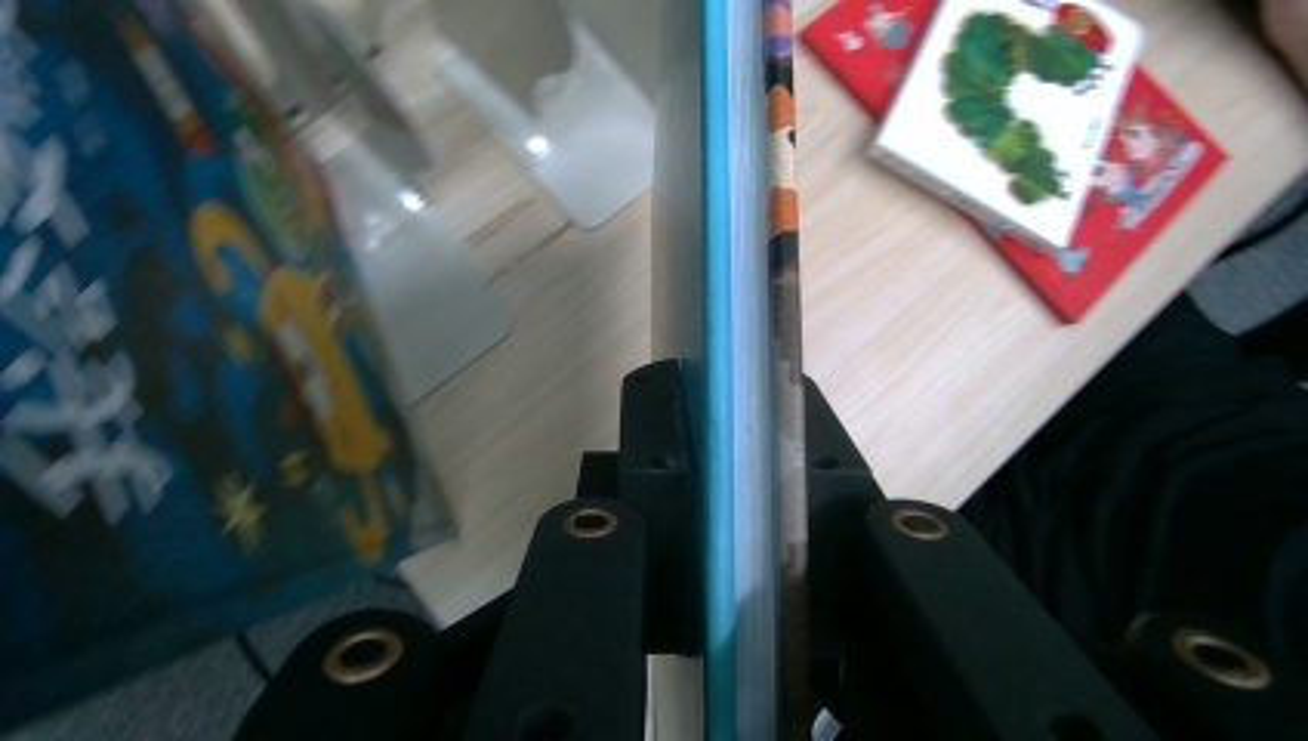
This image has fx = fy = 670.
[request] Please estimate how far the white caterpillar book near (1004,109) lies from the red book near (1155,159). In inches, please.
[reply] ~4.7 in
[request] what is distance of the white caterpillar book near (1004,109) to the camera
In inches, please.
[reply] ~15.9 in
